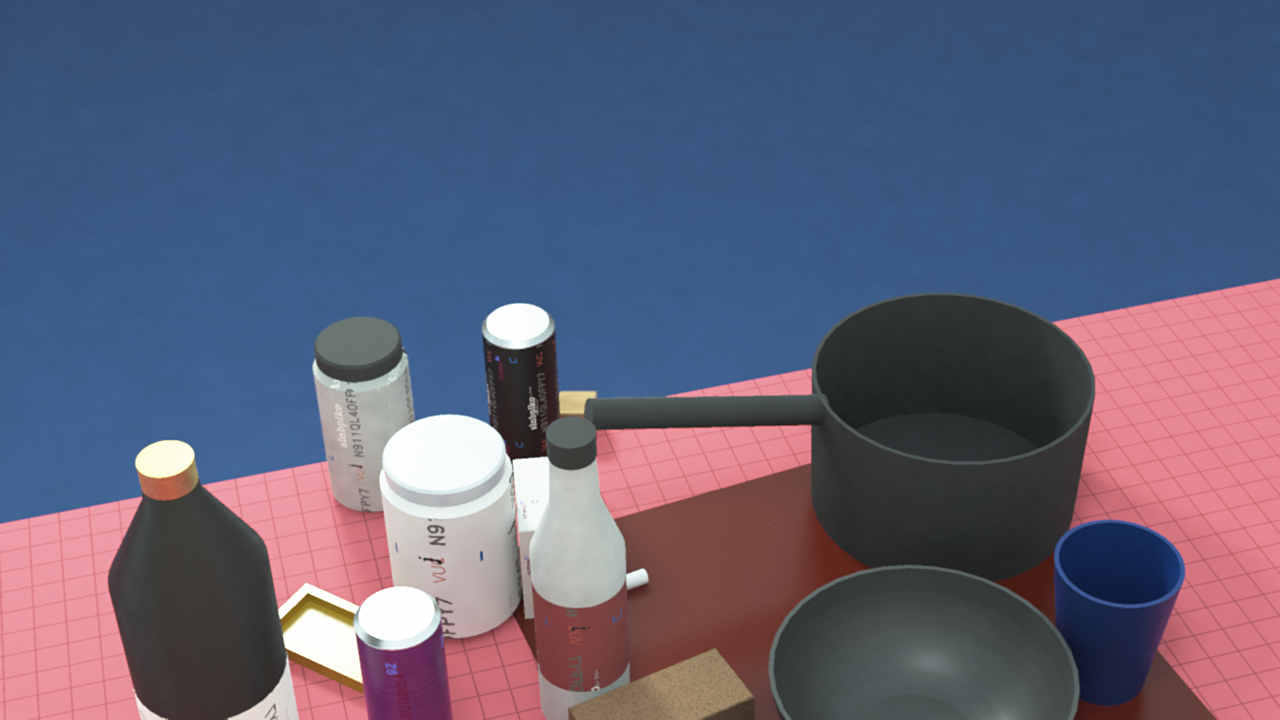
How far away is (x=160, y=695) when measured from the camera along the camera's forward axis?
1090mm

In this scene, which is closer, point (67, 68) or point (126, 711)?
point (126, 711)

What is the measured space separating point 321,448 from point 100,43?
1.359 metres

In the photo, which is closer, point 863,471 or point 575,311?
point 863,471

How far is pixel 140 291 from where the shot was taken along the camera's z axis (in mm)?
3112

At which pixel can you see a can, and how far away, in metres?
(521, 378), 1.429 metres

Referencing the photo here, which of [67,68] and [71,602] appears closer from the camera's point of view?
[71,602]

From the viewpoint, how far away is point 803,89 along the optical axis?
3579 mm

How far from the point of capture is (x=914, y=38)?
146.65 inches

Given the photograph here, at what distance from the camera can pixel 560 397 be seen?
152.9cm

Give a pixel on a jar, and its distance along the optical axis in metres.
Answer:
(360,404), 1.400 metres

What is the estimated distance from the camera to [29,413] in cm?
287.0

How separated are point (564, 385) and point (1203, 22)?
1.612 m

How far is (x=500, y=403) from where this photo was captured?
1449mm

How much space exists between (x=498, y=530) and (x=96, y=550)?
330 millimetres

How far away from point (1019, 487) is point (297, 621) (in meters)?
0.508

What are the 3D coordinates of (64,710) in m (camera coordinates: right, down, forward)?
(-0.385, 0.235, 1.317)

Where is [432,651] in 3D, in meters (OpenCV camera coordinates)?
(-0.126, 0.177, 1.192)

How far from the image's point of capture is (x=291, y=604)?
1.377 metres
